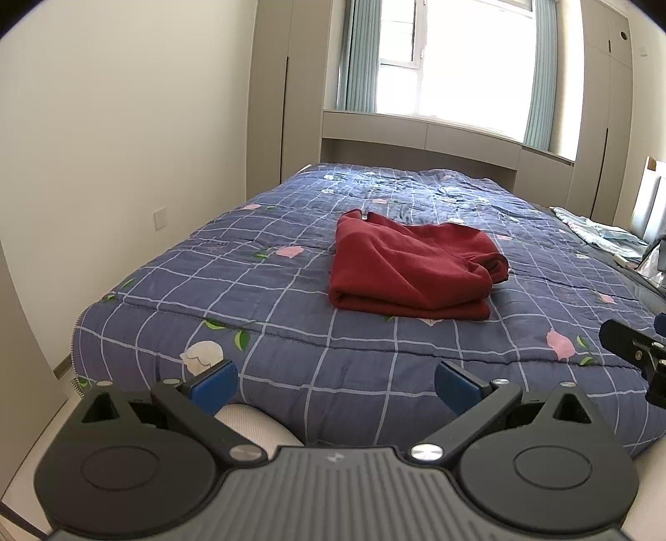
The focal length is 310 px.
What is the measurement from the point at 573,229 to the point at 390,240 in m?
1.113

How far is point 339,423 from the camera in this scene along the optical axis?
24.5cm

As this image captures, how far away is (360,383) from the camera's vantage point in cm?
26.0

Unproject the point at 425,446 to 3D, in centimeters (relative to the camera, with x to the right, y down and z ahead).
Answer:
(2.1, 3.7, 6.3)

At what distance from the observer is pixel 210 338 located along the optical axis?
285 millimetres

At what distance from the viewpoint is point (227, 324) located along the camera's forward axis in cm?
30.2

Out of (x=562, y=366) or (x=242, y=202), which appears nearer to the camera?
(x=562, y=366)

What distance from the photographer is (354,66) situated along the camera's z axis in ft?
6.417

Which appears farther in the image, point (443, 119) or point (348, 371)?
point (443, 119)

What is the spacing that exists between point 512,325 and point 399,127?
182.4cm

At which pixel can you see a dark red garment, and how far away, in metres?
(412, 269), 0.367 metres

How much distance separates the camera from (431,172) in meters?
1.424

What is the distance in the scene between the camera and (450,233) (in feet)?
1.618

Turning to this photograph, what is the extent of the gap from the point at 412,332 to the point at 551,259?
469 millimetres

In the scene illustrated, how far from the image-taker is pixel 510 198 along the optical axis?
112.1 centimetres

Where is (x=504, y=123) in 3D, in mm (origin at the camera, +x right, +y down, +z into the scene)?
(1408, -1392, 2051)

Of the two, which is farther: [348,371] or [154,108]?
[154,108]

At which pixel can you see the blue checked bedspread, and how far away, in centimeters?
(258, 300), 34.7 centimeters

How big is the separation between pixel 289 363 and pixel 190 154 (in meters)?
1.553
